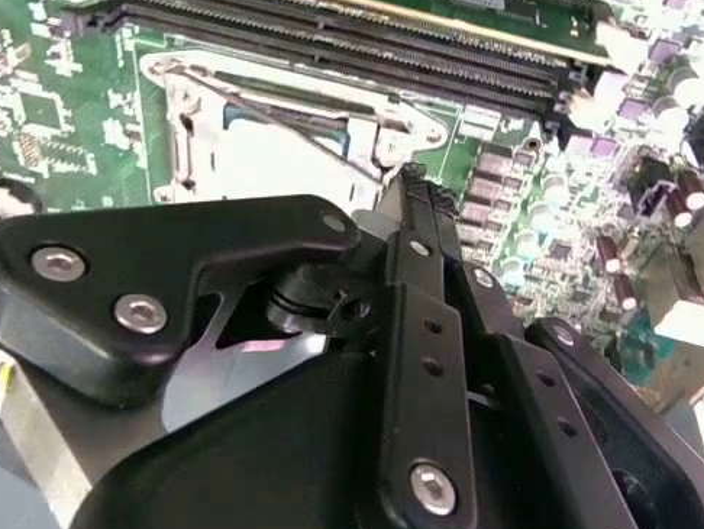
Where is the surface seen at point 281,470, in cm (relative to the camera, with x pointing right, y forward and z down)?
(-0.8, 6.6, 2.3)

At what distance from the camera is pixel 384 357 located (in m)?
0.08

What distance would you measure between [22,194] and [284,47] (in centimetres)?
13.6

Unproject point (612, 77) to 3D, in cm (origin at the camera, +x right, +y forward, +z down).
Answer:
(6.8, 14.5, -4.9)

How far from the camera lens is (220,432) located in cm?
6.7

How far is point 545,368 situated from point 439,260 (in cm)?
3.5

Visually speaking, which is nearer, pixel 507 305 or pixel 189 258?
pixel 189 258

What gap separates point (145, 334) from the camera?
0.07 m

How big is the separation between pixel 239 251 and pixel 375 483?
0.147 ft

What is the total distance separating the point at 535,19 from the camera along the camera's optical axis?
137mm

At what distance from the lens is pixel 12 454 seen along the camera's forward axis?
0.08 m

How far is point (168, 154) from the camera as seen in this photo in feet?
0.70

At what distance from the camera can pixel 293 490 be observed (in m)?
0.07

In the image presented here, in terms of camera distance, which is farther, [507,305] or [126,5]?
[126,5]

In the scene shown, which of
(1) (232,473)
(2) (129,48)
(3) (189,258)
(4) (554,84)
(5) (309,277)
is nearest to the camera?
(1) (232,473)

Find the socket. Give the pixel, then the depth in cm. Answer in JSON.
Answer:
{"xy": [273, 139], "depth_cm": 19.1}

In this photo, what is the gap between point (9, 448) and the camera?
8.1cm
